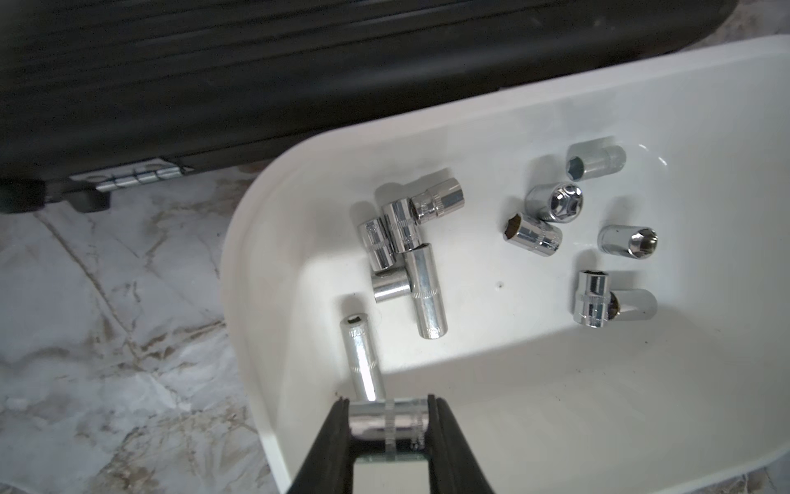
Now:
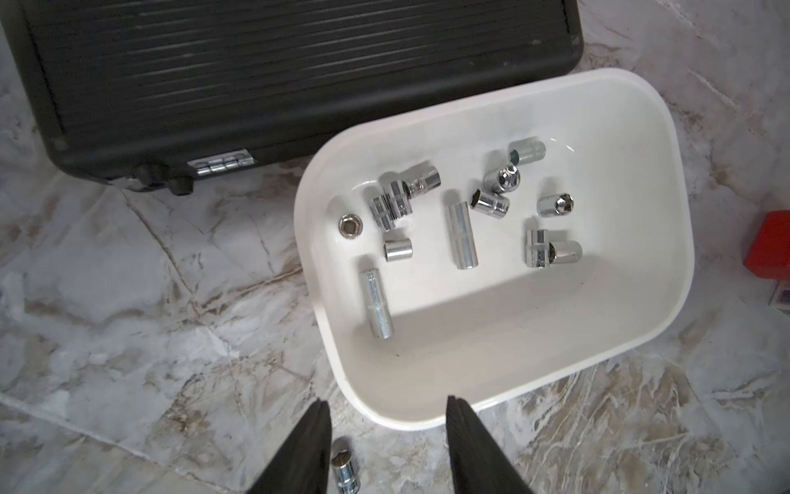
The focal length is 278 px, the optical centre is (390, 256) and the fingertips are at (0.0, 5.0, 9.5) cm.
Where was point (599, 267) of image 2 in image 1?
[677, 327]
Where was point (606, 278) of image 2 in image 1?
[687, 344]
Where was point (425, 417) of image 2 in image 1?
out of view
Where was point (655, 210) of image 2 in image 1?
out of view
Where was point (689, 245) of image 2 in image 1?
out of view
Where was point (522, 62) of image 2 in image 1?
[626, 21]
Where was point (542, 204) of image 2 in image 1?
[606, 235]
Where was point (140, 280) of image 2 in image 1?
[61, 313]
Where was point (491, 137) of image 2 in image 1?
[545, 139]
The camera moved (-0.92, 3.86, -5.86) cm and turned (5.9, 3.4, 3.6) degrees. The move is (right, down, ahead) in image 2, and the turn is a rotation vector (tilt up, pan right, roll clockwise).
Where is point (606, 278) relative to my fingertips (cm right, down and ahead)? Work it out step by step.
In image 1: (687, 344)
Lens distortion: small
Without the rotation = (687, 344) rotated by (-5.9, -3.4, -3.6) degrees = (668, 352)
Parallax in y = 352 - 278 = 74 px
Pixels from centre = 352 - 256 = 96 px
Depth = (focal length * move down - pixels from centre * move ahead) / parallax = (278 * 3.86 - 96 * (-5.86)) / 74 = (1073.08 - (-562.56)) / 74 = 1635.64 / 74 = 22.1 cm
Right of the camera ≈ 17.3 cm
Down from the camera ≈ 1.6 cm
Offset = (right, down, depth) - fingertips = (17.3, 1.6, 22.1) - (0.0, 5.0, 9.5) = (17.3, -3.4, 12.6) cm
If I closed now, would that point be between the fingertips? no
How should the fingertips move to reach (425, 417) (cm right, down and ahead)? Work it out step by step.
In image 1: out of view, so can't triangulate
Depth by eye ≈ 15.9 cm
Right of the camera ≈ 2.0 cm
Down from the camera ≈ 8.6 cm
Offset = (right, down, depth) - fingertips = (2.0, 8.6, 15.9) - (0.0, 5.0, 9.5) = (2.0, 3.6, 6.4) cm
If I closed now, would that point be between the fingertips? no
